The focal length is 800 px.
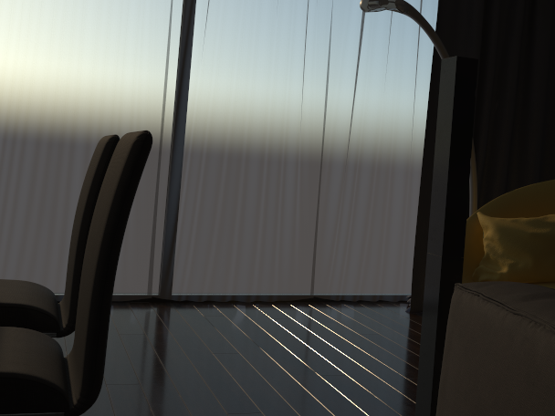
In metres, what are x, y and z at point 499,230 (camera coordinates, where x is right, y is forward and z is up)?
(1.12, 3.99, -0.11)

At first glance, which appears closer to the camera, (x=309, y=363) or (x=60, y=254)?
(x=309, y=363)

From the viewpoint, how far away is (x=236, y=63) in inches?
203

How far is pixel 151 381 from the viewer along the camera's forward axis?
3361 millimetres

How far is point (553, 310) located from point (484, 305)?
22 cm

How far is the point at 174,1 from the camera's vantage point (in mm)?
4970

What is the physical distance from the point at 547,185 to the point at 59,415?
3.40 meters

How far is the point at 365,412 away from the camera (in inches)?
122

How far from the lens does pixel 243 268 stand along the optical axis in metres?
5.29

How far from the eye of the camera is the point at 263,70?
5204mm

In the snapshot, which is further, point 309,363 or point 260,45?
point 260,45

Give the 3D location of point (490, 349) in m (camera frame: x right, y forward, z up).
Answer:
(0.45, 1.69, -0.30)

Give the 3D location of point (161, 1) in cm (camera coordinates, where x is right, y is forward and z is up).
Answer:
(-71, 494, 127)

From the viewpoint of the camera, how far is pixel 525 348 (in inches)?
60.4

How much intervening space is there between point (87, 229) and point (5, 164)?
2633 millimetres

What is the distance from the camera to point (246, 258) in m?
5.28

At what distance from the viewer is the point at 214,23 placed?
5070 mm

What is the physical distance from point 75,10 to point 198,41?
743 mm

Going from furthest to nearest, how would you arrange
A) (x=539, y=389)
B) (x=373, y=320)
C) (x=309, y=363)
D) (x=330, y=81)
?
(x=330, y=81) > (x=373, y=320) > (x=309, y=363) > (x=539, y=389)

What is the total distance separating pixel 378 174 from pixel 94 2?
2207mm

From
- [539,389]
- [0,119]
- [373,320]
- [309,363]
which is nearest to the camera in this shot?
[539,389]

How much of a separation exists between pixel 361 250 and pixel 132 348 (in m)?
2.10

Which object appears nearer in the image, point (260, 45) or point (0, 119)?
point (0, 119)
